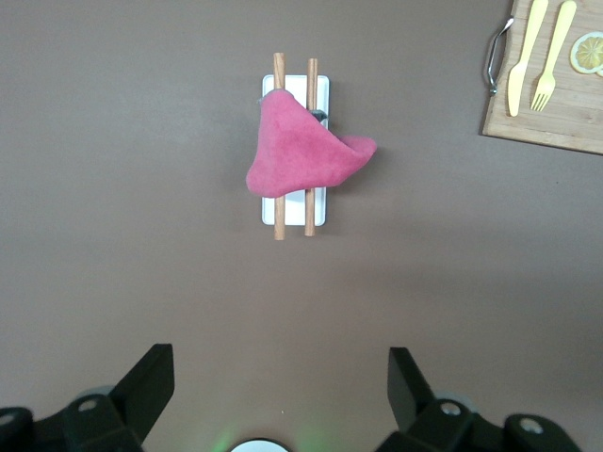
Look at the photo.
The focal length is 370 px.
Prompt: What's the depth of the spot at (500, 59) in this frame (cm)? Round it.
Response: 57 centimetres

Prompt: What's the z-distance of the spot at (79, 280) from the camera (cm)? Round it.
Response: 65 centimetres

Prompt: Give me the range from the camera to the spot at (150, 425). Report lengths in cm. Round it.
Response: 13 centimetres

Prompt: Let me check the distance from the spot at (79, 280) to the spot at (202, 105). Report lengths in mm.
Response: 378 millimetres

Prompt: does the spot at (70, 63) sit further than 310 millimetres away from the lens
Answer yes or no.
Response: yes

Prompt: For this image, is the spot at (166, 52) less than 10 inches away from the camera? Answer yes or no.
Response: no

